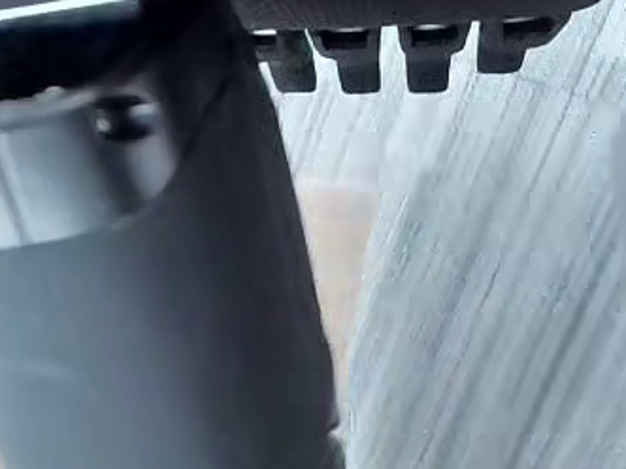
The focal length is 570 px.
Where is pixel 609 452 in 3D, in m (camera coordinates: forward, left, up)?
(0.575, -0.299, -0.218)

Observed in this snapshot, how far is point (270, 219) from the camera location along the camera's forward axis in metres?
0.064

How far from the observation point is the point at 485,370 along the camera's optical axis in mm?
655

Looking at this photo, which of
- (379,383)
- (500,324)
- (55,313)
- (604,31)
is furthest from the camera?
(379,383)

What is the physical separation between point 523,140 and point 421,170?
13.4 cm

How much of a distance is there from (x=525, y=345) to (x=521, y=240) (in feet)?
0.377

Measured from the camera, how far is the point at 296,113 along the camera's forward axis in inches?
32.53

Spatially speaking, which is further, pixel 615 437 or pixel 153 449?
pixel 615 437

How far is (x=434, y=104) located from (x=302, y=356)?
657 millimetres

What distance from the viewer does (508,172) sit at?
62.9 cm

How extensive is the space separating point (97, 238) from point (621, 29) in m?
0.633

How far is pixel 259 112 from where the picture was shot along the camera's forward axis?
0.204ft

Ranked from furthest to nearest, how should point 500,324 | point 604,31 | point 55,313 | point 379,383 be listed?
1. point 379,383
2. point 500,324
3. point 604,31
4. point 55,313

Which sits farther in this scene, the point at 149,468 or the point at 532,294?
the point at 532,294

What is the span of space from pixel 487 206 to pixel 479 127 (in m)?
0.094

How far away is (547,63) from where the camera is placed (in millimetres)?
594

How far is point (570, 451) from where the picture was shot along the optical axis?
0.599m

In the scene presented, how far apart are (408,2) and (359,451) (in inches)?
30.02

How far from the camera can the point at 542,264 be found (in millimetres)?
609

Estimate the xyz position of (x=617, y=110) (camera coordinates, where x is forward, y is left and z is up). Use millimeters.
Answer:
(552, -314, 127)

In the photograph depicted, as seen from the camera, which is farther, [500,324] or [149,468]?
[500,324]

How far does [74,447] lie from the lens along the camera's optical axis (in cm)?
6.0

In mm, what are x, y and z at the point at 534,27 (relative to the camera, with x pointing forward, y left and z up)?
(99, -41, 38)
